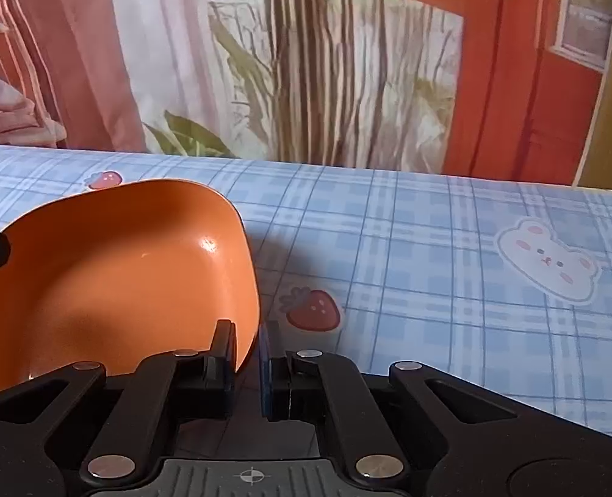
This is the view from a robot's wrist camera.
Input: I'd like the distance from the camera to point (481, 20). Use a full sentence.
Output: The z-distance from the camera to point (481, 20) is 25.8 centimetres.
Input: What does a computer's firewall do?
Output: It filters network traffic to block unwanted connections.
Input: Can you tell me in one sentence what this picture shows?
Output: A black gripper is closing around the rim of an orange, rounded-square dish on a surface with a blue plaid covering.
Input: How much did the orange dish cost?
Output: I can't tell from the photo.
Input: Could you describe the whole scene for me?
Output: An orange dish with rounded corners sits on the left of a light blue plaid surface decorated with strawberries and a white bear face. The black jaws of a gripper reach in from the bottom, on either side of the dish's rim. Behind the surface hangs patterned fabric in red, white, pink and brown tones.
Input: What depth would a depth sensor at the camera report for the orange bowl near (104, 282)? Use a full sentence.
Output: Seen from the camera, the orange bowl near (104, 282) lies at a depth of 20.5 centimetres.
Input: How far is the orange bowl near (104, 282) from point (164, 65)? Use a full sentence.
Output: distance from the orange bowl near (104, 282) to point (164, 65) is roughly 24.2 centimetres
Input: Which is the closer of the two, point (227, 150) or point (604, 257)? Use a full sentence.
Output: Of point (227, 150) and point (604, 257), the shallower in depth is point (604, 257).
